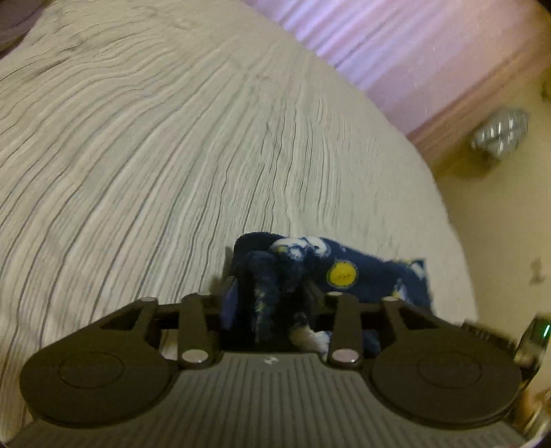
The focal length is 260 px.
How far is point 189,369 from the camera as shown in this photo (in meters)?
0.061

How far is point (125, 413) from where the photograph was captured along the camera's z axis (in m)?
0.041

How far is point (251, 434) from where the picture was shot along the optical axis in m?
0.041

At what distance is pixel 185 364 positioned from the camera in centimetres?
6.1

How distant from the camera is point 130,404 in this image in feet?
0.145

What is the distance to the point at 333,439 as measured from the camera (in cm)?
3.9
